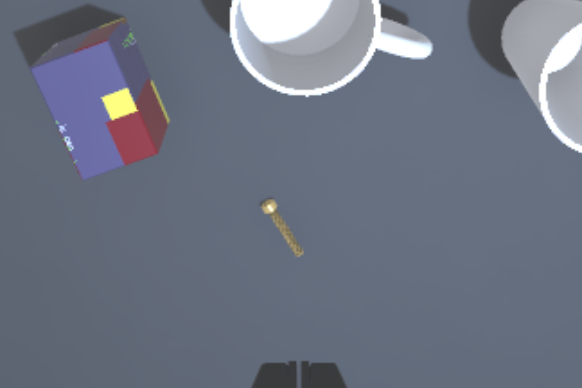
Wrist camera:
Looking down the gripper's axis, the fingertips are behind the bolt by 0.341 meters.
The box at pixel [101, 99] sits 0.309 meters from the gripper's fingertips.
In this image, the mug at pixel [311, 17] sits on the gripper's right.
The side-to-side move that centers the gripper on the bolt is 0.007 meters to the left.
